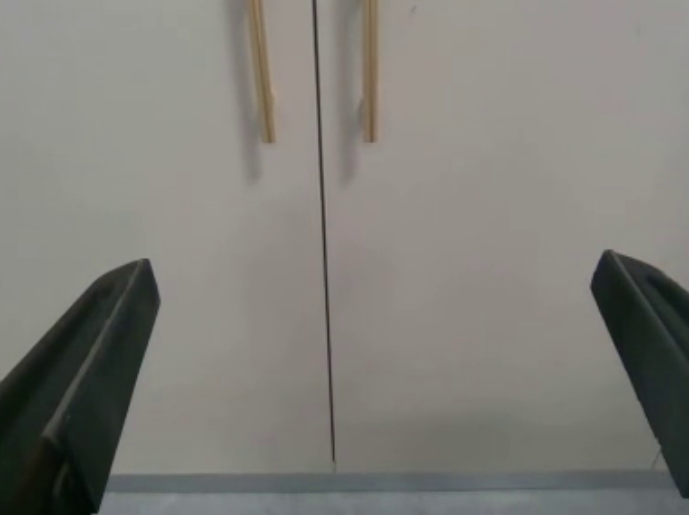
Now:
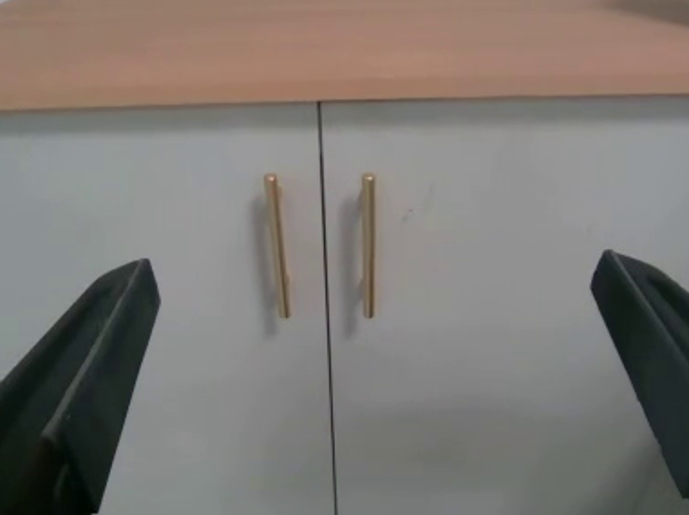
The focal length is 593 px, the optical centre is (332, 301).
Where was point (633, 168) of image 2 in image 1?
out of view
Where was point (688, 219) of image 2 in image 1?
out of view
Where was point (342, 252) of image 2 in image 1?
[338, 59]
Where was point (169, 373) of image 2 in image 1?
[134, 234]
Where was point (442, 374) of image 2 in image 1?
[455, 237]
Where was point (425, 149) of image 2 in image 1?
out of view
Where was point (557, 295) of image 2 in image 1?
[595, 124]
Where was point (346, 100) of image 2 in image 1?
out of view
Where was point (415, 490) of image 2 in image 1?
[422, 396]
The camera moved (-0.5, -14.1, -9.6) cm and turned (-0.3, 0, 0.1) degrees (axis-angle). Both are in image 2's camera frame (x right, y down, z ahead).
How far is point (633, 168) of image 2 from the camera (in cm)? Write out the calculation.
Match in image 1: out of view, so can't triangulate
Depth ≈ 48.9 cm
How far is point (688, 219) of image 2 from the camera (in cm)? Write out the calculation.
Match in image 1: out of view, so can't triangulate
Depth ≈ 51.8 cm
